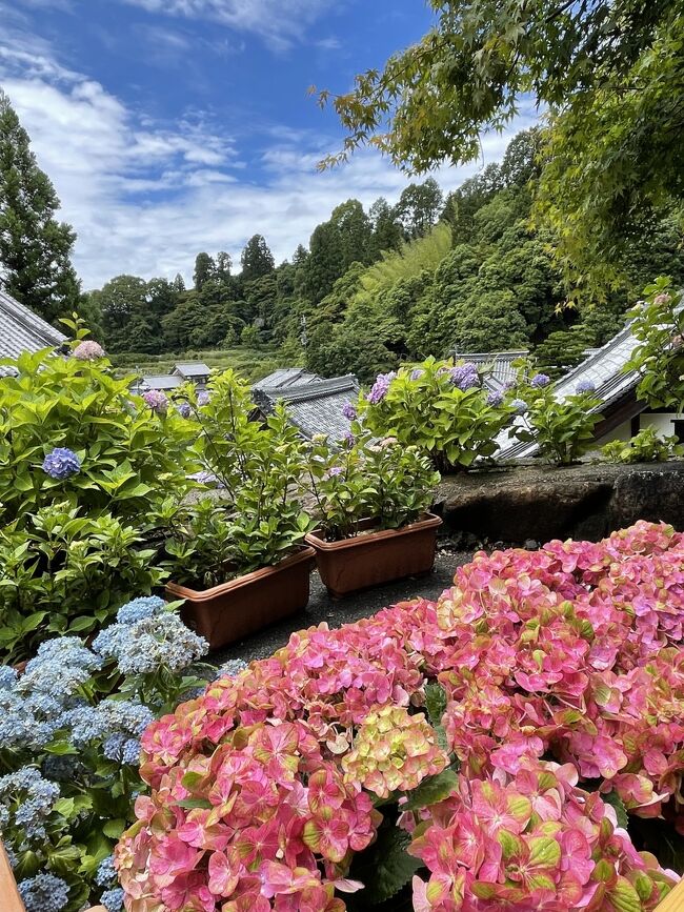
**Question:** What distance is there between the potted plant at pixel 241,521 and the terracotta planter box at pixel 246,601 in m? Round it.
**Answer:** About 0.3m, straight-line.

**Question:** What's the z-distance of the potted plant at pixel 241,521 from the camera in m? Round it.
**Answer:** It's about 2.6m away.

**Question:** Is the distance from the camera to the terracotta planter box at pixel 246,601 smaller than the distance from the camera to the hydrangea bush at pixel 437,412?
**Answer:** Yes.

